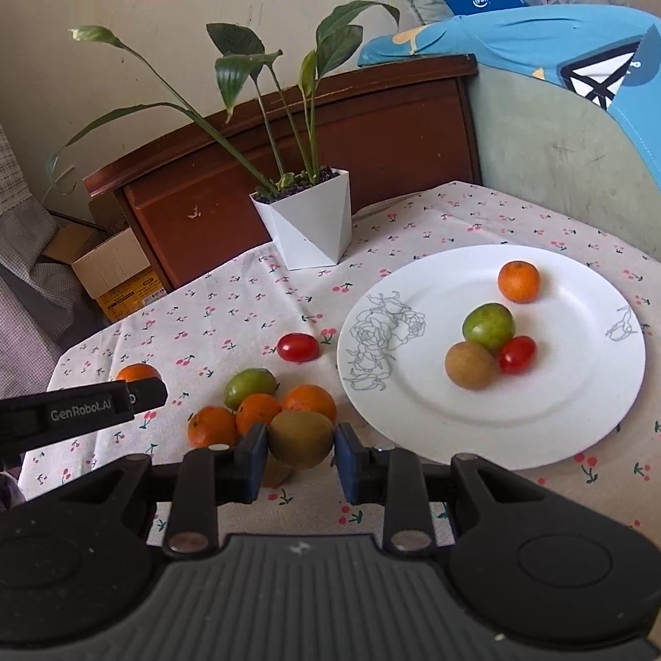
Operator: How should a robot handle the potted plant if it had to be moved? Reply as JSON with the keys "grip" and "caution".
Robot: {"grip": "hold the pot by its sides, not the stems", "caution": "keep it upright so the soil does not spill and the leaves are not bent"}
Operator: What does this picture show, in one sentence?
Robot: A black gripper holds a round brown fruit over a table with a cherry-patterned cloth, where more fruit, a white plate and a potted plant can be seen.
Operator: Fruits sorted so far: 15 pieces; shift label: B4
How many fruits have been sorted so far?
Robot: 15 pieces
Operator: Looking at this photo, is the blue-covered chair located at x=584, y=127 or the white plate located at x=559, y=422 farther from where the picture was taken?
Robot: blue-covered chair
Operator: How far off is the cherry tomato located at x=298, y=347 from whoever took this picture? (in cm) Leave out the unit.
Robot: 27
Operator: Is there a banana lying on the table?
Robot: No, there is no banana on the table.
